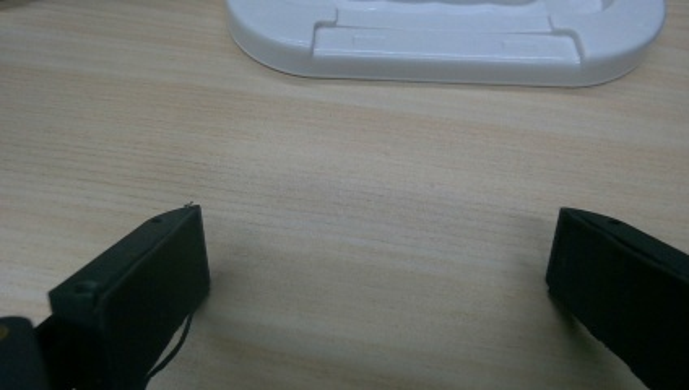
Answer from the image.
viewer distance to the spot at x=301, y=296: 9.5 cm
the spot at x=134, y=192 camera depth: 10.9 cm
the spot at x=337, y=306 distance from lens: 9.4 cm
depth at the spot at x=25, y=33: 14.4 cm
distance from camera to the spot at x=168, y=164: 11.4 cm
the spot at x=389, y=18 distance to camera: 13.4 cm
depth to the spot at x=244, y=356: 8.8 cm
